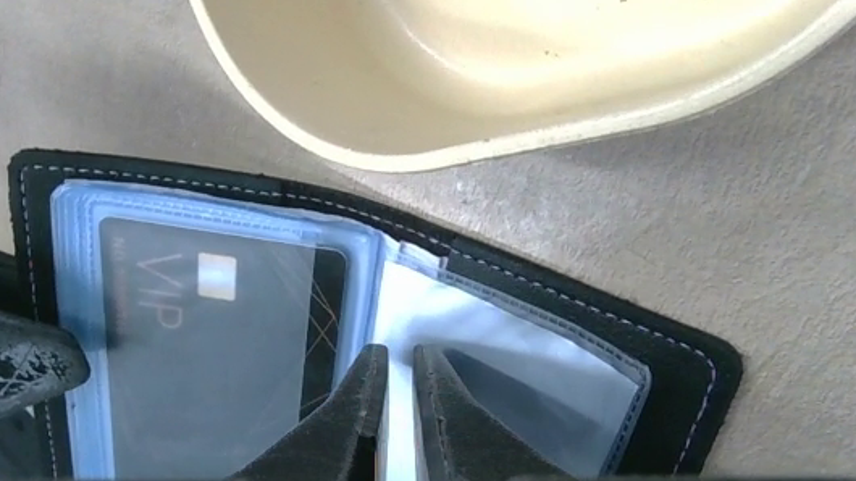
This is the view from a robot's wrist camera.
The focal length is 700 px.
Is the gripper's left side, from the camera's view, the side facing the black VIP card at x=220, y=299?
Yes.
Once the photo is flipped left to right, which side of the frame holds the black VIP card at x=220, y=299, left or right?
Right.
